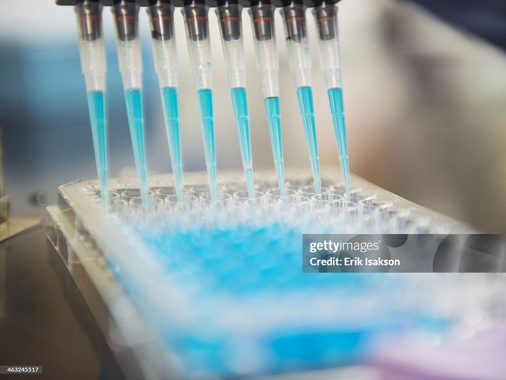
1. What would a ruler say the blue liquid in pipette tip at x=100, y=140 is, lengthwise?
Around 3.0 centimeters, longest side.
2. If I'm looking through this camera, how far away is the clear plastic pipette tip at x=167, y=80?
The clear plastic pipette tip at x=167, y=80 sits about 17.5 centimeters away.
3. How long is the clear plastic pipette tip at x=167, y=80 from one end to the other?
About 5.1 centimeters.
